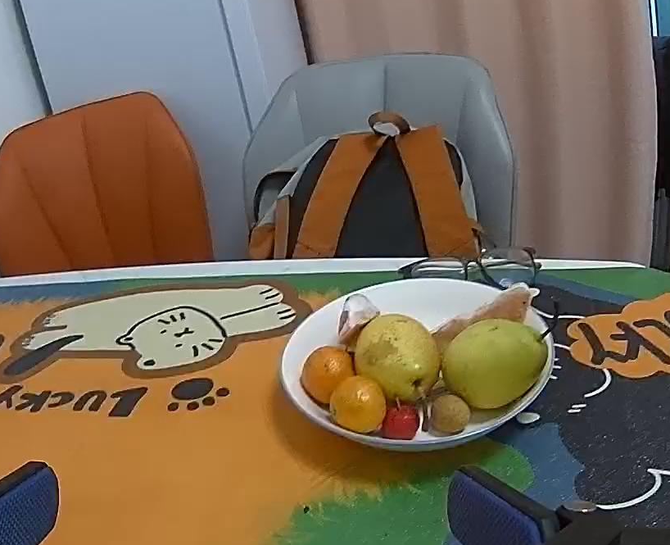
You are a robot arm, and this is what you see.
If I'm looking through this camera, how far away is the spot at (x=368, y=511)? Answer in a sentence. Measured from the camera, the spot at (x=368, y=511) is 366 millimetres away.
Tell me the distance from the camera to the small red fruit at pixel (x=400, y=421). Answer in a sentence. From the look of it, the small red fruit at pixel (x=400, y=421) is 402 millimetres from the camera.
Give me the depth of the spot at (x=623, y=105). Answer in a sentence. The depth of the spot at (x=623, y=105) is 1502 millimetres.
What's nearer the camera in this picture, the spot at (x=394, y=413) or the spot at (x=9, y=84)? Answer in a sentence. Depth-wise, of the spot at (x=394, y=413) and the spot at (x=9, y=84), the nearer is the spot at (x=394, y=413).
